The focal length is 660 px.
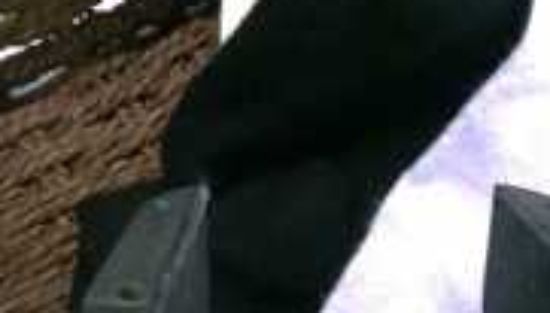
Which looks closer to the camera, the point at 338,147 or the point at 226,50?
the point at 226,50

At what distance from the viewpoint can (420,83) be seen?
0.12 meters

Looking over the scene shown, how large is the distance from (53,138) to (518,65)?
0.12 m

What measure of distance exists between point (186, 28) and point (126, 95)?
0.02m

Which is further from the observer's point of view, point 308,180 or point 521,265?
point 308,180

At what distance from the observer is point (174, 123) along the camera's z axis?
12.3cm

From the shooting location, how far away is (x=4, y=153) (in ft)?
0.56

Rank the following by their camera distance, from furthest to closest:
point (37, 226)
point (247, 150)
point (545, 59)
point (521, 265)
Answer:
1. point (37, 226)
2. point (247, 150)
3. point (545, 59)
4. point (521, 265)

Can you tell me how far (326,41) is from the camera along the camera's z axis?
0.364 ft

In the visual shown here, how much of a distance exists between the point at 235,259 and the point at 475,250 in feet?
0.15

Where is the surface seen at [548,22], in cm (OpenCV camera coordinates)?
(4.5, -2.2, 10.8)

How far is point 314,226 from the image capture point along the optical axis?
0.436 ft

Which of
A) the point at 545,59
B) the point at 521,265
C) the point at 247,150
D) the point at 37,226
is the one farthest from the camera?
the point at 37,226

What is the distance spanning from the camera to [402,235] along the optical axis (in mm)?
117

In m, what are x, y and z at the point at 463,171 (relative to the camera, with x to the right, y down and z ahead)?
(0.034, 0.003, 0.118)

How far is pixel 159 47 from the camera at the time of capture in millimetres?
178

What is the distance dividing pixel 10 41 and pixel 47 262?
0.182 feet

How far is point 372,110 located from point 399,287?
0.03 m

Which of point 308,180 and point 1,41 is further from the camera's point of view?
point 1,41

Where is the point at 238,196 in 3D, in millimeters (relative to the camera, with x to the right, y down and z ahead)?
(-7, 8, 137)

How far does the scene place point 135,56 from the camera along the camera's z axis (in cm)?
17.8

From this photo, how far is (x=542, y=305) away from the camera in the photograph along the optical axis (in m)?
0.08
